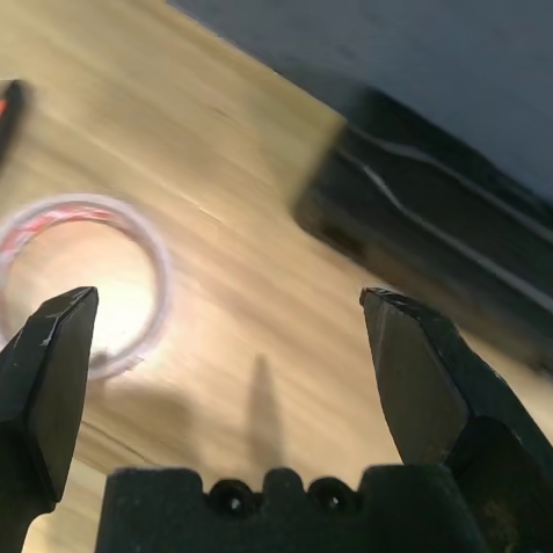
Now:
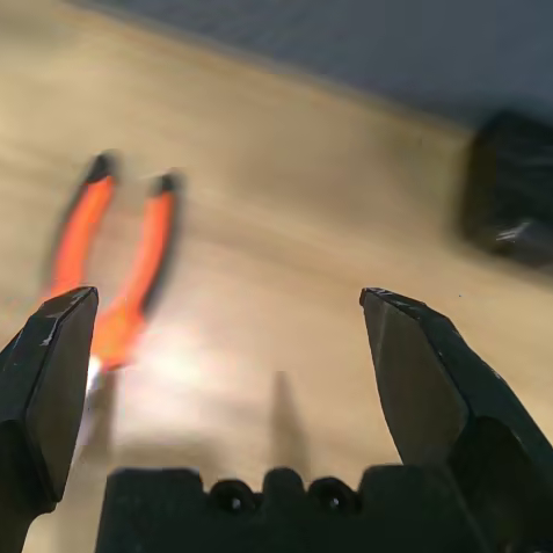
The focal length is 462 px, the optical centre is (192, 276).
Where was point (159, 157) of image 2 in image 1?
[19, 62]
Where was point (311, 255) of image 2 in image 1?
[140, 195]
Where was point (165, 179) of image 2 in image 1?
[12, 83]
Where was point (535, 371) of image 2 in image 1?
[320, 354]
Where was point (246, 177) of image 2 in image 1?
[101, 104]
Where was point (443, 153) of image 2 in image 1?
[311, 130]
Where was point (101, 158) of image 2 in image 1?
out of view
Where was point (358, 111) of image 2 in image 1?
[241, 68]
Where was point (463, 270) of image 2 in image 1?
[287, 246]
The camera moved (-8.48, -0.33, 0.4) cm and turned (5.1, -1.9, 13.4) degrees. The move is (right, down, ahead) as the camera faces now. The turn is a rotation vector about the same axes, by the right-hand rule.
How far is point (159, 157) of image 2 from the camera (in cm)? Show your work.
In image 1: (19, 62)
Lens distortion: small
With the camera's turn undone = (19, 62) rotated by (-5.1, 1.9, -13.4) degrees = (3, 154)
Parallax in x = 3 − 159 = -156 px
Pixels from centre = 3 − 192 = -189 px
Depth = (focal length × move right − pixels from centre × move ahead) / parallax = (462 × (-8.48) − (-189) × 0.4) / (-156) = (-3917.76 − (-75.6)) / (-156) = -3842.16 / (-156) = 24.6 cm
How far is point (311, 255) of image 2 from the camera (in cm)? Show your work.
In image 1: (140, 195)
Lens distortion: small
With the camera's turn undone = (140, 195) rotated by (-5.1, 1.9, -13.4) degrees = (143, 249)
Parallax in x = 143 − 311 = -168 px
Pixels from centre = 143 − 192 = -49 px
Depth = (focal length × move right − pixels from centre × move ahead) / parallax = (462 × (-8.48) − (-49) × 0.4) / (-168) = (-3917.76 − (-19.6)) / (-168) = -3898.16 / (-168) = 23.2 cm
